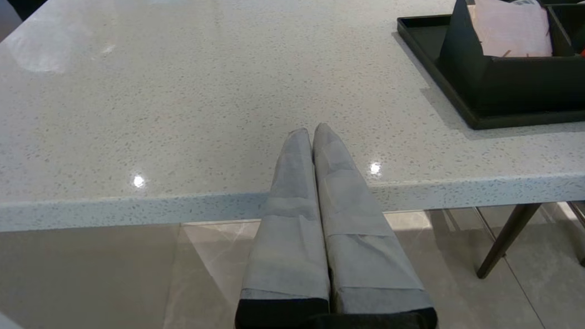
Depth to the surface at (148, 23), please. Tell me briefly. Somewhere near 22.0 inches.
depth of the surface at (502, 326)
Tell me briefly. Somewhere near 42.5 inches.
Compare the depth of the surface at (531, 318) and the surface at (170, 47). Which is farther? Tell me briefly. The surface at (531, 318) lies farther out.
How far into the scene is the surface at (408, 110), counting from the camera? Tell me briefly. It's roughly 15.8 inches from the lens.
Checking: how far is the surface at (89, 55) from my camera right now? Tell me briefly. It's about 18.9 inches away.
